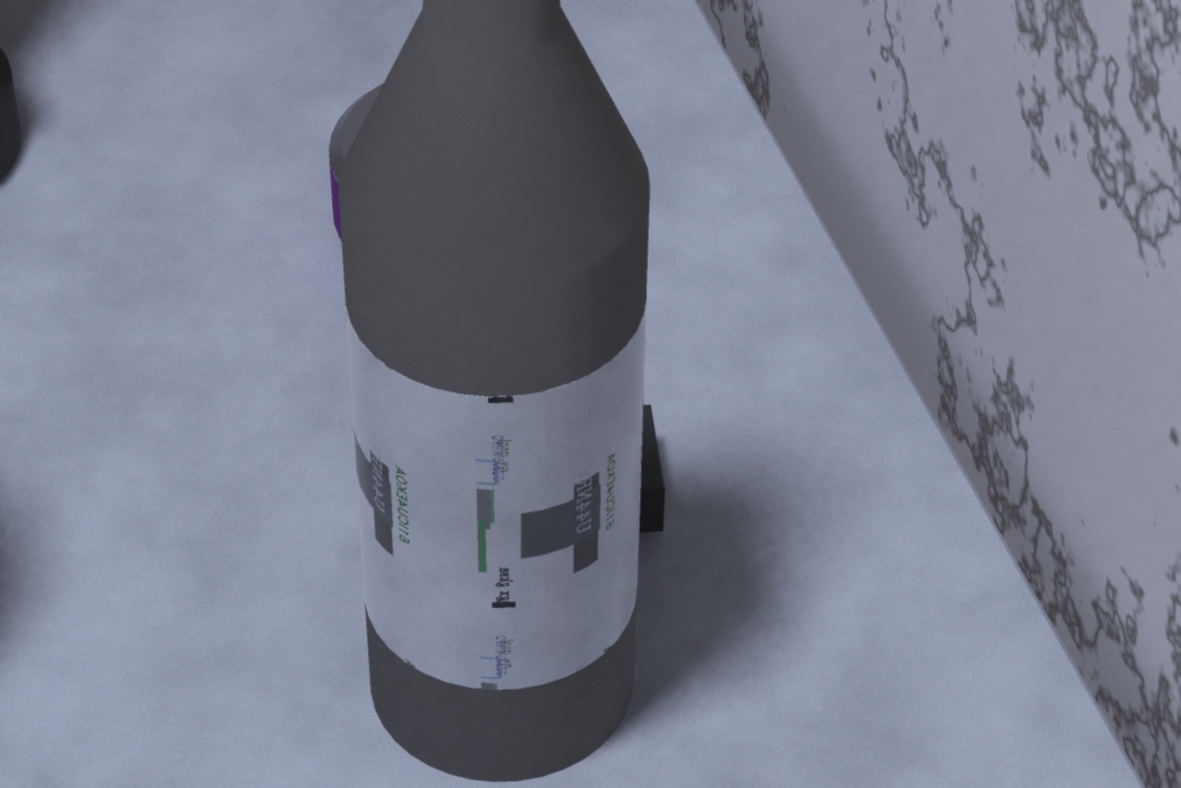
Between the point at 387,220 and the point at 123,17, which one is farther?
the point at 123,17

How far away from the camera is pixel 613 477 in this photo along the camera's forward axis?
0.744 metres

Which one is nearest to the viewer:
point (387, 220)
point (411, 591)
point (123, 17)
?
point (387, 220)

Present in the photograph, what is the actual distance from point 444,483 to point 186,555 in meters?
0.166

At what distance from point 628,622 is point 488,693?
1.79 inches

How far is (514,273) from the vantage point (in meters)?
0.677

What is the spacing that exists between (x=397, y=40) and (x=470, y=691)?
34.3 cm

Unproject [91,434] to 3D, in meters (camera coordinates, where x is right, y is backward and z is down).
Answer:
(-0.156, -0.904, 0.013)

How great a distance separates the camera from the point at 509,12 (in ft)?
2.137

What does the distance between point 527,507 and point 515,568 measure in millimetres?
22

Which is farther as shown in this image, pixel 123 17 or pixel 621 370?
pixel 123 17

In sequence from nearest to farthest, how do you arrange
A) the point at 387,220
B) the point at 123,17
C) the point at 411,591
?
the point at 387,220 → the point at 411,591 → the point at 123,17

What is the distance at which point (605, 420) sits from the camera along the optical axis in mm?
726

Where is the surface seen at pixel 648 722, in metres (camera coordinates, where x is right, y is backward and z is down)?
(0.016, -0.823, 0.094)

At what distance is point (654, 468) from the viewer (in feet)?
2.850

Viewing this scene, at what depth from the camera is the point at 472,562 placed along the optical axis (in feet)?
2.444

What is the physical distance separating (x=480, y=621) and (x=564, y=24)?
0.567 feet

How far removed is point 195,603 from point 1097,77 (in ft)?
0.991

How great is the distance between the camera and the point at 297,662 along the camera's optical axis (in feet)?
2.749

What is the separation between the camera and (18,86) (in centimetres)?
102.9

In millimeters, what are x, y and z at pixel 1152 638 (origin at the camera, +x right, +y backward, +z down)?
(160, -824, 70)

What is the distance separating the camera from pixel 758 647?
0.844 metres

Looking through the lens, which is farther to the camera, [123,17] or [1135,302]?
[123,17]
